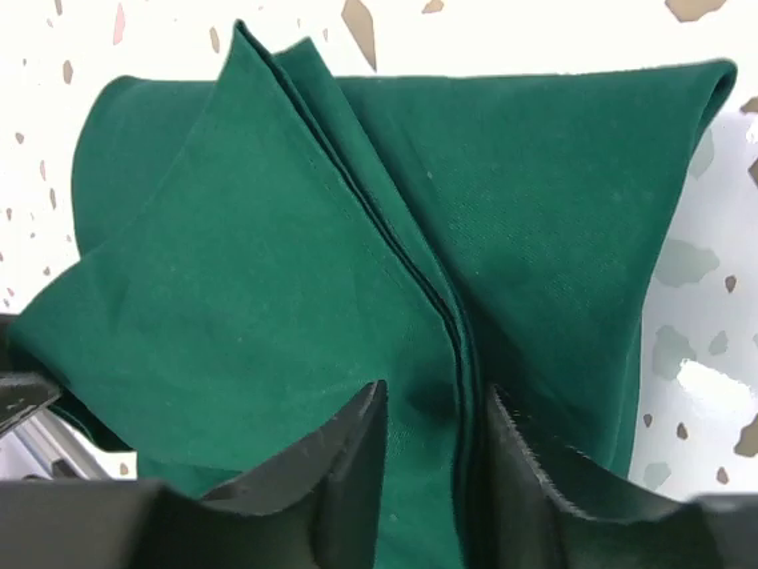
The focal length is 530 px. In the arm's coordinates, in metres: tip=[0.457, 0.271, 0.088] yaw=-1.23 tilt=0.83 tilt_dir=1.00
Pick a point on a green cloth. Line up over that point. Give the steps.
Green cloth: pixel (300, 236)
Spot straight below the gripper: (432, 391)
Error right in the picture ~ -0.041 m
Error up in the picture ~ 0.042 m
Picture right, in the arm's axes = (cos(yaw), sin(yaw)) = (cos(-1.23), sin(-1.23)) = (0.334, -0.942)
Picture up, in the arm's axes = (-sin(yaw), cos(yaw)) = (0.942, 0.334)
Move = error right * picture right + error up * picture up = -0.041 * (0.334, -0.942) + 0.042 * (0.942, 0.334) = (0.026, 0.053) m
New position = tip + move = (0.457, 0.271) + (0.026, 0.053) = (0.483, 0.324) m
Distance to move = sqrt(0.026**2 + 0.053**2) = 0.059 m
Lined up already (within 0.02 m)? 0.059 >= 0.02, so no
